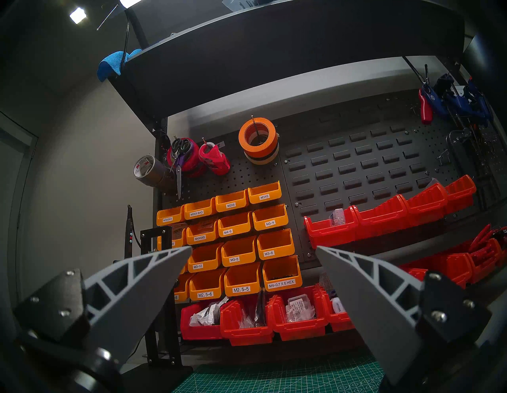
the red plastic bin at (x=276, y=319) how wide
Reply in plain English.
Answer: The red plastic bin at (x=276, y=319) is approximately 0.108 m in width.
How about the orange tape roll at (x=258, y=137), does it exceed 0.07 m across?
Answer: Yes.
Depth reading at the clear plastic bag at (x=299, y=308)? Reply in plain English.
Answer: Along the camera's viewing axis, the clear plastic bag at (x=299, y=308) is 0.414 m out.
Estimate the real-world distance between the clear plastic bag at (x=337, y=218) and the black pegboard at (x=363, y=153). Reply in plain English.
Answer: The distance of the clear plastic bag at (x=337, y=218) from the black pegboard at (x=363, y=153) is about 0.298 m.
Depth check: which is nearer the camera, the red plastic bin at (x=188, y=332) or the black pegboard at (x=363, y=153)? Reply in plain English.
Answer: Between the black pegboard at (x=363, y=153) and the red plastic bin at (x=188, y=332), the nearer to the camera turns out to be the red plastic bin.
